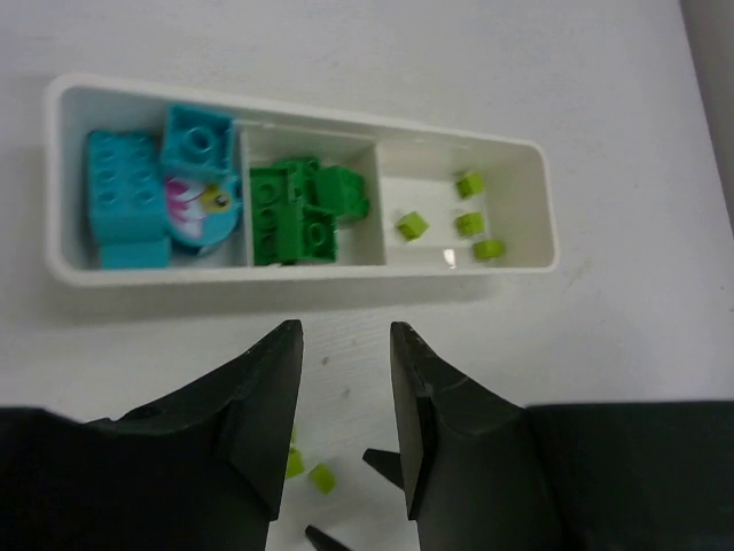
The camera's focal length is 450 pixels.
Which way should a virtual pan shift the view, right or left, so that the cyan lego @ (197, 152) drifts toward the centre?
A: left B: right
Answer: A
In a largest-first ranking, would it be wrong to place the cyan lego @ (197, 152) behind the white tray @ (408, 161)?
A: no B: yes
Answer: A
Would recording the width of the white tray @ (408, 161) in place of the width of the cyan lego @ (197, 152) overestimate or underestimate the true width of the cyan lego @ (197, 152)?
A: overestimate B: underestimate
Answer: A
